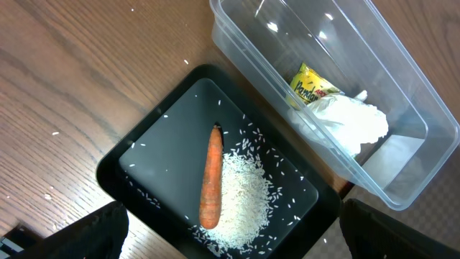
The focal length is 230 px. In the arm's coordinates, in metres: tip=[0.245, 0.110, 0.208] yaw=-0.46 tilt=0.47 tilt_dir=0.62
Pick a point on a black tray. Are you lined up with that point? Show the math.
Black tray: at (206, 101)
Going straight down, the gripper lands at: (192, 147)
Offset right in the picture ≈ 0.018 m
Offset up in the picture ≈ 0.061 m
Picture right, in the arm's axes = (cos(yaw), sin(yaw)) = (cos(-0.46), sin(-0.46)) = (0.896, -0.444)
Picture up, in the arm's axes = (-sin(yaw), cos(yaw)) = (0.444, 0.896)
Move = offset right × picture right + offset up × picture up = 0.018 × (0.896, -0.444) + 0.061 × (0.444, 0.896) = (0.043, 0.047) m
New position = tip + move = (0.245, 0.110) + (0.043, 0.047) = (0.288, 0.157) m
Distance to move = √(0.043² + 0.047²) = 0.064 m
Lined up (within 0.02 m)? 0.064 ≥ 0.02, so no
